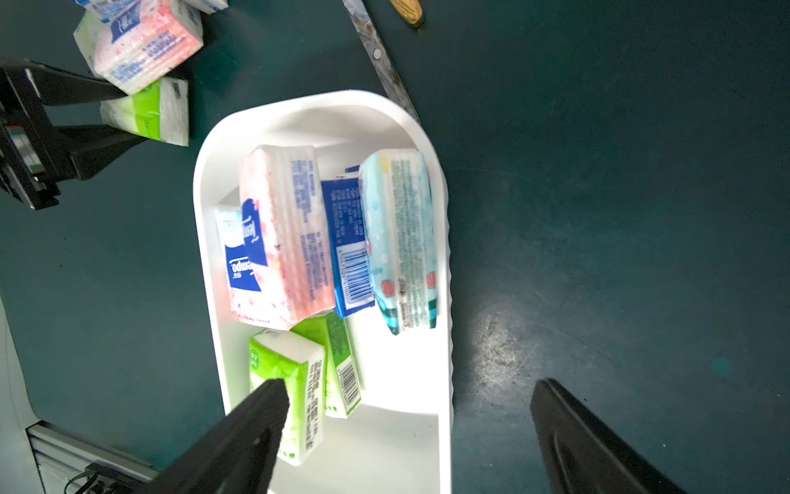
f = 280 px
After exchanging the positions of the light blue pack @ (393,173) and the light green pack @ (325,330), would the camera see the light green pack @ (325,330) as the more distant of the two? no
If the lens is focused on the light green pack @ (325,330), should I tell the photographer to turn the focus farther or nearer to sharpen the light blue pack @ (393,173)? nearer
